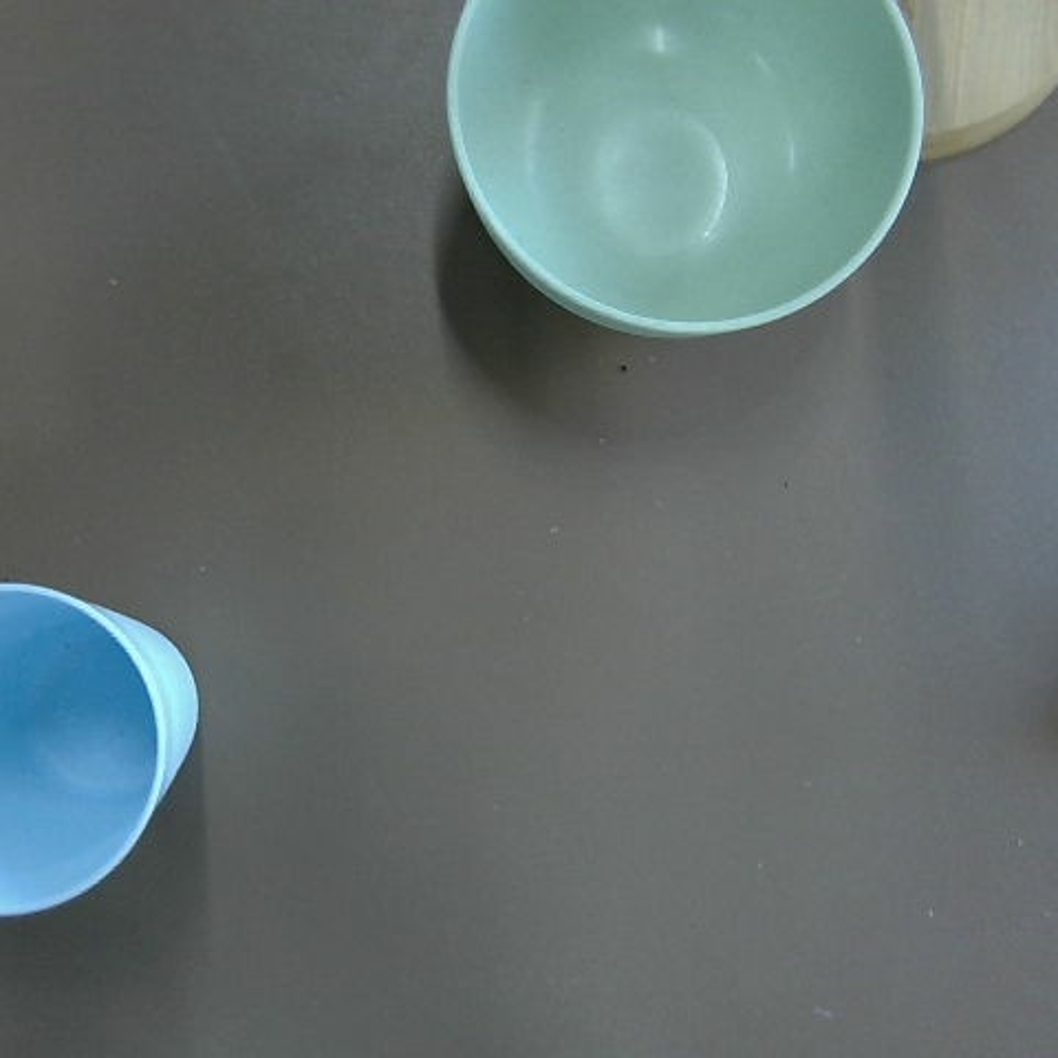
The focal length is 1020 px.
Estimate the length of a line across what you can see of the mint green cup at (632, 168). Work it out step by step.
True size ≈ 12.8 cm
Endpoints: (459, 168), (915, 168)
Size in the image = 915 − 459 = 456 px
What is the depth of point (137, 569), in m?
0.33
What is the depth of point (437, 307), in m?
0.34
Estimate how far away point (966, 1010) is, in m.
0.33
